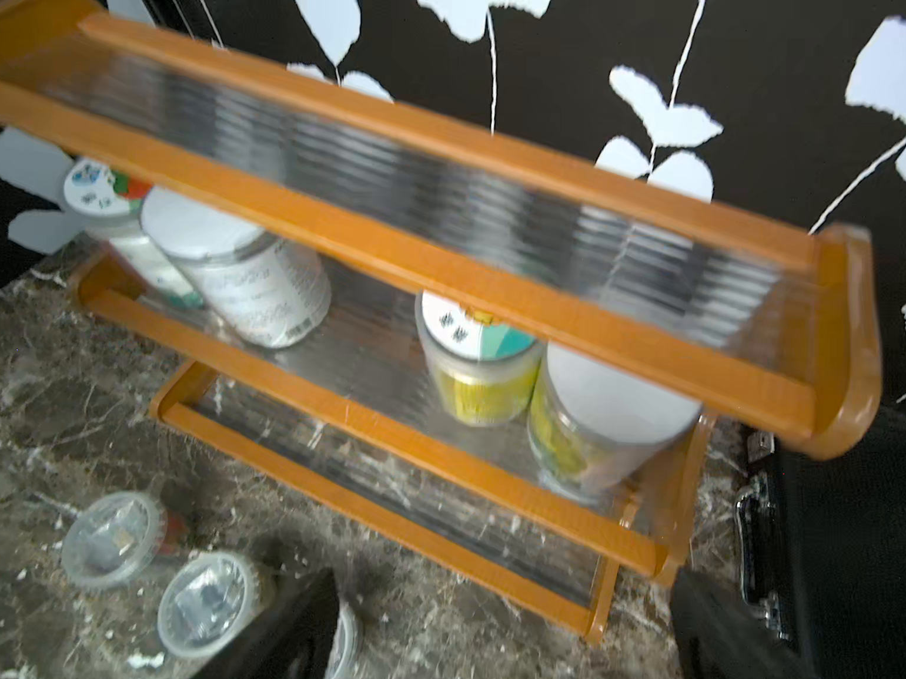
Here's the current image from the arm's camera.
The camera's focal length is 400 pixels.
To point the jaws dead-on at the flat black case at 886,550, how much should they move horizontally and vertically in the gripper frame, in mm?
right 342 millimetres / down 207 millimetres

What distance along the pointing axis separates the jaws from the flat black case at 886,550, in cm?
18.4 centimetres

